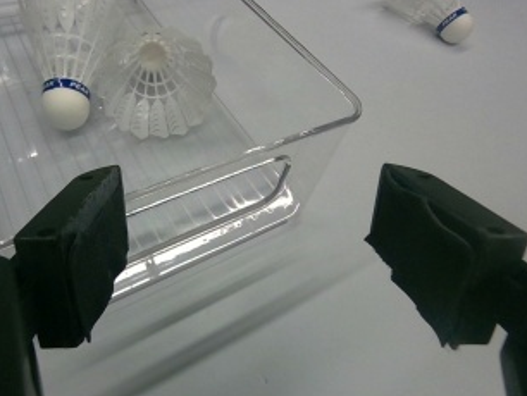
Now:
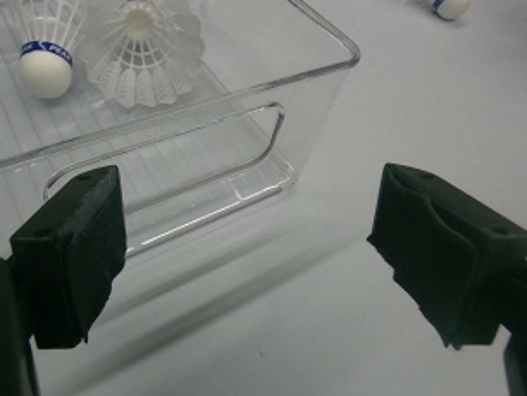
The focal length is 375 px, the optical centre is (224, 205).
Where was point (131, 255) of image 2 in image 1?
[146, 285]
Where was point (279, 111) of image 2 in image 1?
[286, 162]
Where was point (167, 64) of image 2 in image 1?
[179, 95]
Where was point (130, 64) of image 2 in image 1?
[143, 95]
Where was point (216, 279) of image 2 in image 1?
[224, 309]
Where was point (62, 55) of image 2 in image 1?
[82, 91]
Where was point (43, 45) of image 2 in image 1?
[64, 82]
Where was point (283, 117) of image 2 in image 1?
[289, 167]
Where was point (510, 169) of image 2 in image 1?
[505, 199]
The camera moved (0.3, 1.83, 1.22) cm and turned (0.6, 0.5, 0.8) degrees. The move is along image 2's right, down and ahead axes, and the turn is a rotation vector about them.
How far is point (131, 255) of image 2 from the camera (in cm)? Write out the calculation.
Same point in image 1: (146, 285)
Lens distortion: small
Without the rotation = (146, 285) rotated by (-0.6, -0.5, -0.8) degrees = (144, 290)
Disparity in y = 290 − 255 = 35 px
Pixels from centre = 290 − 205 = 85 px
Depth = (focal length × move down − pixels from centre × move ahead) / disparity = (375 × 1.83 − 85 × 1.22) / 35 = (686.25 − 103.7) / 35 = 582.55 / 35 = 16.6 cm
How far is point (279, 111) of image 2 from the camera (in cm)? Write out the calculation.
Same point in image 1: (286, 162)
Lens distortion: small
Without the rotation = (286, 162) rotated by (-0.6, -0.5, -0.8) degrees = (282, 165)
Disparity in y = 165 − 111 = 54 px
Pixels from centre = 165 − 205 = -40 px
Depth = (focal length × move down − pixels from centre × move ahead) / disparity = (375 × 1.83 − (-40) × 1.22) / 54 = (686.25 − (-48.8)) / 54 = 735.05 / 54 = 13.6 cm
